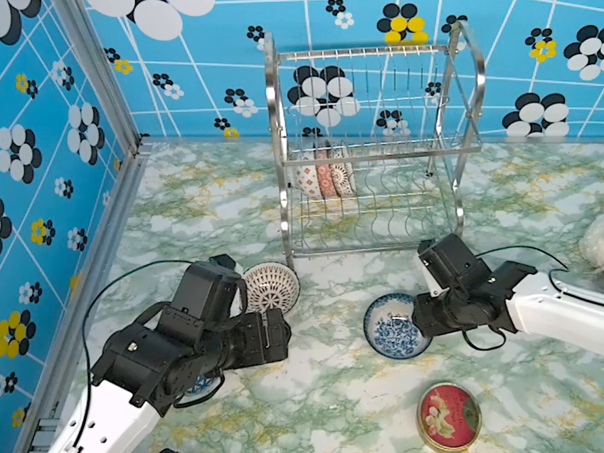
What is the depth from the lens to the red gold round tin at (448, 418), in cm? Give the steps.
Edges: (424, 442), (473, 393)
Actual size: about 10.6 cm
Size in the image = sqrt((473 - 424)^2 + (442 - 393)^2) = 69 px
Focal length: about 520 px
Depth = focal length * actual size / size in the image = 520 * 10.6 / 69 = 79.9 cm
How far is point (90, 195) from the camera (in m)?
1.124
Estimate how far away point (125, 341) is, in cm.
51.2
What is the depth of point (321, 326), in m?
0.940
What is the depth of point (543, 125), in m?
1.248
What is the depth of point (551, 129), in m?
1.247
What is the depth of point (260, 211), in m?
1.101
